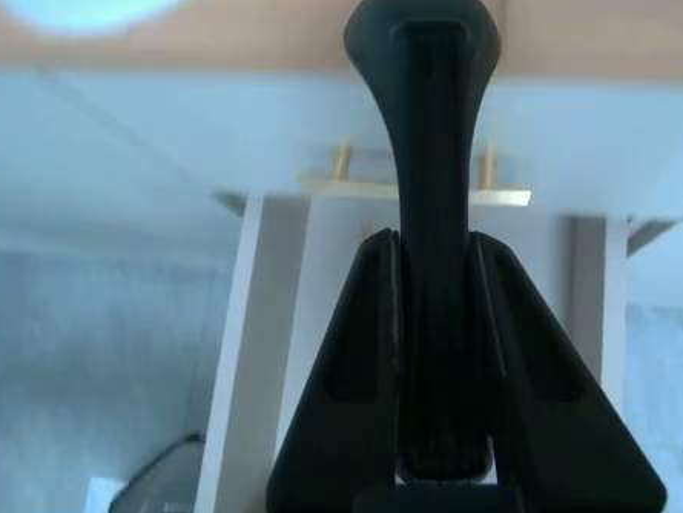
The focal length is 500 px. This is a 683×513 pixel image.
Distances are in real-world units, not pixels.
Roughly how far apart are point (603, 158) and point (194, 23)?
0.769 ft

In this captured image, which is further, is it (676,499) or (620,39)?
(676,499)

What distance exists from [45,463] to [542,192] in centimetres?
118.8

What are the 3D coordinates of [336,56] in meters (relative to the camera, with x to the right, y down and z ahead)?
(-0.002, -0.091, 0.228)

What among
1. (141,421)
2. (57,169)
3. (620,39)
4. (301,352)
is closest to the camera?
(620,39)

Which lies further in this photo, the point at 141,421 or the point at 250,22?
the point at 141,421

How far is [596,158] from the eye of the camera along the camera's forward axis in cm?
28.6

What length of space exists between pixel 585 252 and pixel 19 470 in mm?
1216

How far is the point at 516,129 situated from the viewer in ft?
0.859

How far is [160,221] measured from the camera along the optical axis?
0.594m

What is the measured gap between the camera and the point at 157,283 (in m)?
1.147

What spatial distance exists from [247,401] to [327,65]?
14.84 inches

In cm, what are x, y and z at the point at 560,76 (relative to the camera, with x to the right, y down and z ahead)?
(9.3, -7.7, 20.4)

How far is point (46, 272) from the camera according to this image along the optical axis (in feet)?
3.941

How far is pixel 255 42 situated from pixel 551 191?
0.236 m

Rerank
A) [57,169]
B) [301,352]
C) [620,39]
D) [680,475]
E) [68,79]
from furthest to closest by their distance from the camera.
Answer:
[680,475] > [301,352] > [57,169] > [68,79] > [620,39]

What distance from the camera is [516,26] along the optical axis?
0.700 feet

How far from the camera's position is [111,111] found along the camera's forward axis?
0.294 m

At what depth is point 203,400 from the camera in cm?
106.6

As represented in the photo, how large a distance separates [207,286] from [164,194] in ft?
2.211

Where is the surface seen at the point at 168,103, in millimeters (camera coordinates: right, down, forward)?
(-91, -81, 276)

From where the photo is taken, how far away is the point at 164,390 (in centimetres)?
109.1

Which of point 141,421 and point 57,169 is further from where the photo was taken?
point 141,421
